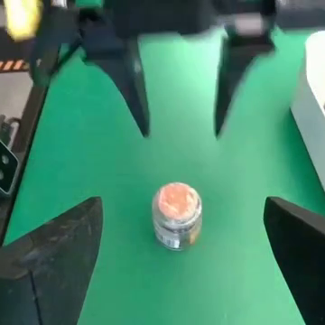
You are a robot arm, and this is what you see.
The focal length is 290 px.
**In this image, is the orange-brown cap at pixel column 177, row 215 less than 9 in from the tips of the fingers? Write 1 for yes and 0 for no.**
1

